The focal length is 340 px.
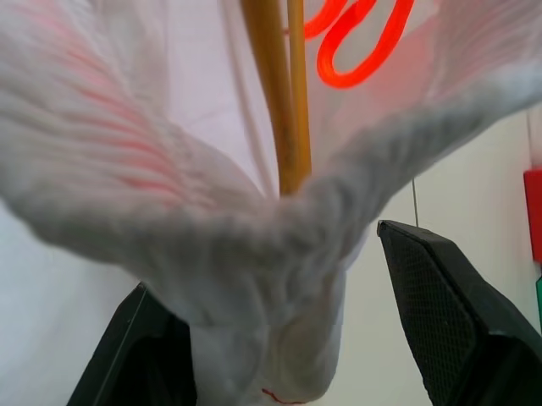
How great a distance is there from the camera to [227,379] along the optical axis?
0.064 metres

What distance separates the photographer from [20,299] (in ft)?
0.356

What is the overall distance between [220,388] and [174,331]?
0.56 inches

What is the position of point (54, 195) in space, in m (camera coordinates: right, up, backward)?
(-0.043, 0.001, -0.068)

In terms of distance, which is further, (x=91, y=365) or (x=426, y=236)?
(x=426, y=236)

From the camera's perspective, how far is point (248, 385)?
0.064 metres

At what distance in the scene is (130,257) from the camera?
2.67 inches

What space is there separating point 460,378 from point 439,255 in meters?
0.024

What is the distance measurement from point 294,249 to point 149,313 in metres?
0.033

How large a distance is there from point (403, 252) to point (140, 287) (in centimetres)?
6.6

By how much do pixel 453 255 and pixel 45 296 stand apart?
0.407 feet

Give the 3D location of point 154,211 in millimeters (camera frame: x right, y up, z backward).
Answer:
(-24, -2, -71)

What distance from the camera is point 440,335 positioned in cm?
6.6

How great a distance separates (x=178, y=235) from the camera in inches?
2.66

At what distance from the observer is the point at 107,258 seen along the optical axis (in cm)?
6.9

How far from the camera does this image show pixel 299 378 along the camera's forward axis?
0.084 meters

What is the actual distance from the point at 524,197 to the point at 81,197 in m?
0.430

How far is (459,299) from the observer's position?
0.205ft

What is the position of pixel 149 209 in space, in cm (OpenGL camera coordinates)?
(-2.5, -0.1, -7.1)
